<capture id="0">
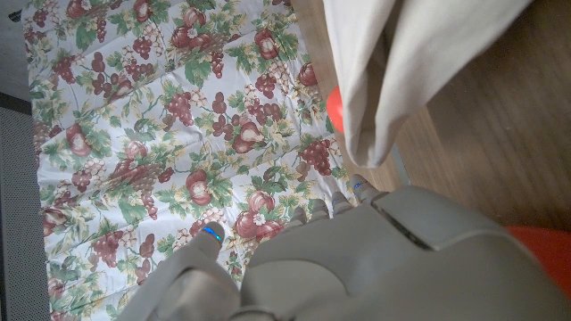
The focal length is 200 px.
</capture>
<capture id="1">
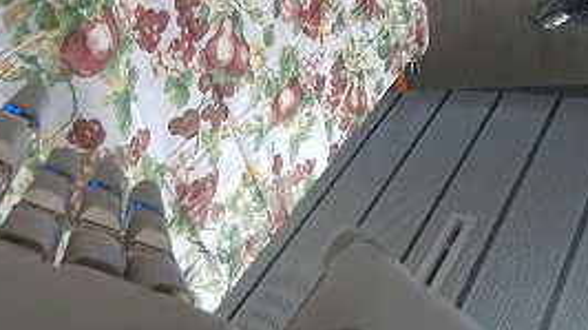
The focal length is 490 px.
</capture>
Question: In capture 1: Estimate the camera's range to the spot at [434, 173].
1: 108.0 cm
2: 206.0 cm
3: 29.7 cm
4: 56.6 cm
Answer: 2

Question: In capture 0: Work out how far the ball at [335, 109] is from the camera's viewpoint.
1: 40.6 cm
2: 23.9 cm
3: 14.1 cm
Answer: 2

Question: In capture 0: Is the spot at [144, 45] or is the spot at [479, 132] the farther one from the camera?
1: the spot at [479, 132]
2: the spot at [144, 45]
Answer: 2

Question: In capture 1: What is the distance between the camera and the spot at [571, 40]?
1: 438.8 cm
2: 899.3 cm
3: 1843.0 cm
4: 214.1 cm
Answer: 4

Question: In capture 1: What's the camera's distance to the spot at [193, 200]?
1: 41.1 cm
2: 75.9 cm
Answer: 2

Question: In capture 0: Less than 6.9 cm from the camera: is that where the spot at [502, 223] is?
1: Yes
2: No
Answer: 2

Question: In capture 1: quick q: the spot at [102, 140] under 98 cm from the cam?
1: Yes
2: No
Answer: 1

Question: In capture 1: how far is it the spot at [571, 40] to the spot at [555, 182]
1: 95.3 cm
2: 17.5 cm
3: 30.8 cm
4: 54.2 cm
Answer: 4

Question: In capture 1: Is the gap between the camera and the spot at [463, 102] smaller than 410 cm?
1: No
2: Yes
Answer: 2

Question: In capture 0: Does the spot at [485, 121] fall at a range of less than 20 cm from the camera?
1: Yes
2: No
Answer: 1

